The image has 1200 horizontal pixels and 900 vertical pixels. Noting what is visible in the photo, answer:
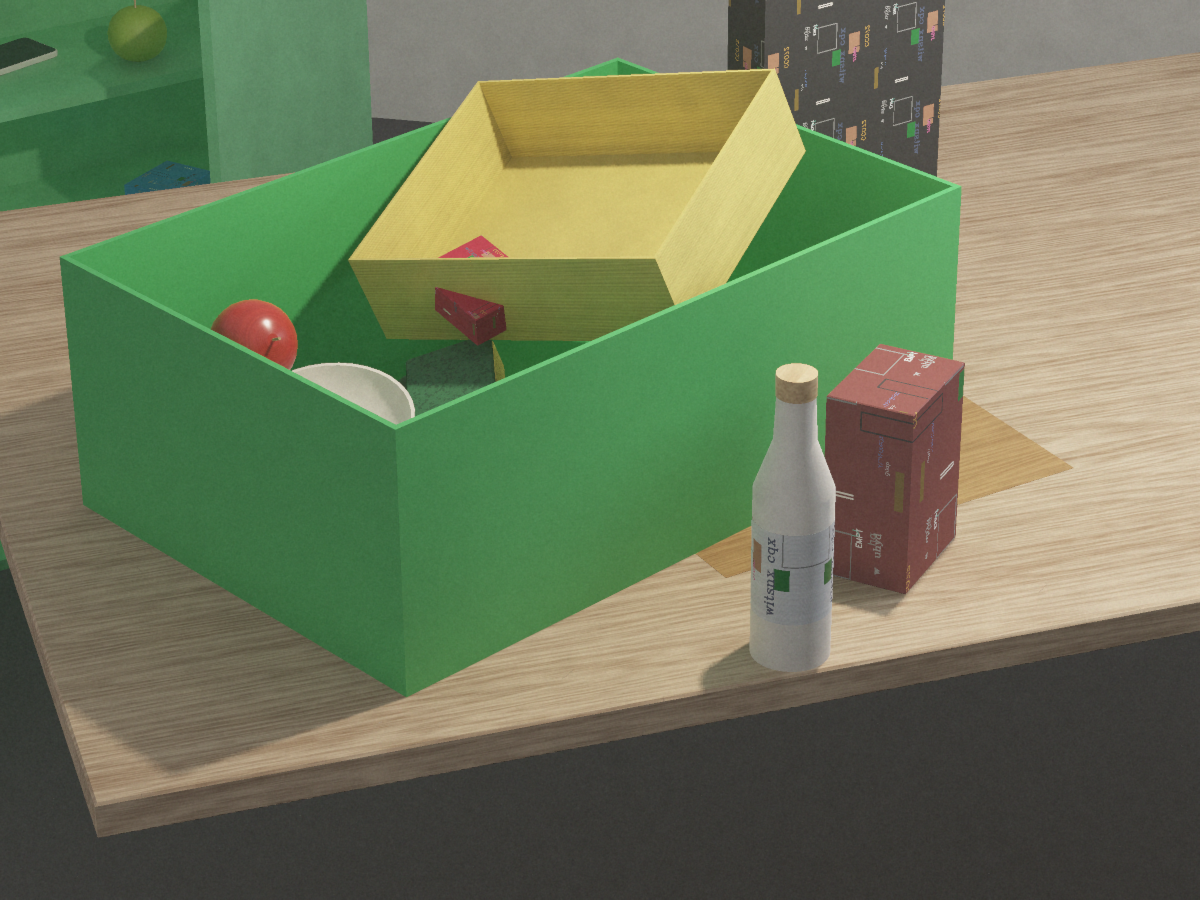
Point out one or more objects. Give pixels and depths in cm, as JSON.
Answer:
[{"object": "bin", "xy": [582, 201], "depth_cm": 264.4}, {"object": "box", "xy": [894, 465], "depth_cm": 238.9}]

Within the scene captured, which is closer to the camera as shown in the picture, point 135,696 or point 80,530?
point 135,696

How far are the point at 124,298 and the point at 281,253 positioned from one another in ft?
0.760

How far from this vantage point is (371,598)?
7.555ft

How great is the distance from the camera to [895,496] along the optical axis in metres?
2.401

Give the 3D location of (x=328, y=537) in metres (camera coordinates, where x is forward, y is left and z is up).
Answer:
(2.318, 0.197, -0.064)

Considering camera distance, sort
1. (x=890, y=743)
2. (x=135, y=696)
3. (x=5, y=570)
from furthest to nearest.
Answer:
1. (x=5, y=570)
2. (x=890, y=743)
3. (x=135, y=696)

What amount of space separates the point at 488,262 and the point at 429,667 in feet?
1.129

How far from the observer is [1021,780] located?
3615 millimetres

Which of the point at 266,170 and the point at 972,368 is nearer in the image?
the point at 972,368

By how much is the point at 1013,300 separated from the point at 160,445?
0.851 meters

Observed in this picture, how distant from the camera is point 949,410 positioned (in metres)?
2.432

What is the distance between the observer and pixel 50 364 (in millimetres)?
2792

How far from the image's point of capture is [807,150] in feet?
8.800

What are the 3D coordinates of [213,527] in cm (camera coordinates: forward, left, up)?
(243.1, 29.5, -5.9)

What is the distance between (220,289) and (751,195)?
439 millimetres

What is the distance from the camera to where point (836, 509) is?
243.2 centimetres

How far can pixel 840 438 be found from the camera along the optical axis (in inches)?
94.59
